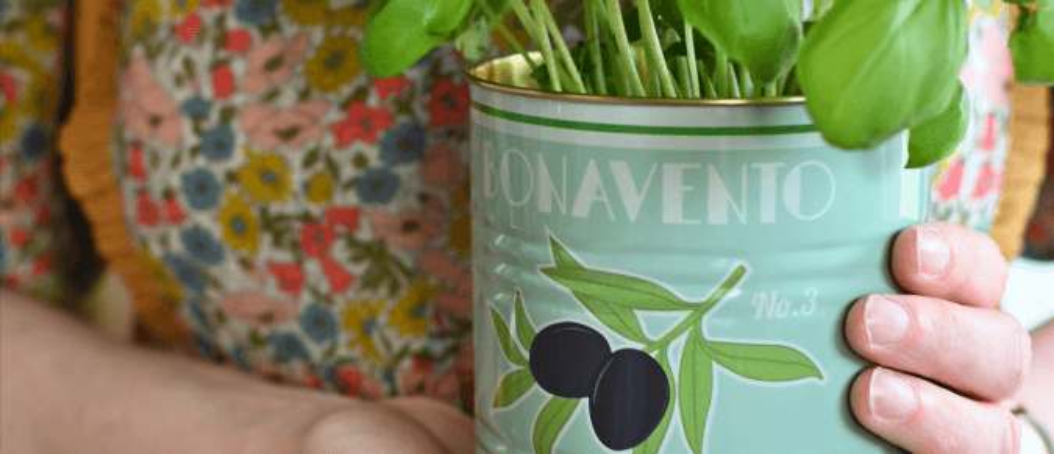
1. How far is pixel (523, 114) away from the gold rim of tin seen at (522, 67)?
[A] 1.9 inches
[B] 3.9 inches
A
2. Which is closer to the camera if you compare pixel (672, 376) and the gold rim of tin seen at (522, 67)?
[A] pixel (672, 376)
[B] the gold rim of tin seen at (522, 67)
A
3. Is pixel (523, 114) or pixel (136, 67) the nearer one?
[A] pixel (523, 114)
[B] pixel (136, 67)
A
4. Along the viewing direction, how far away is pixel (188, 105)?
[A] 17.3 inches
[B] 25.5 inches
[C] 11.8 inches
C
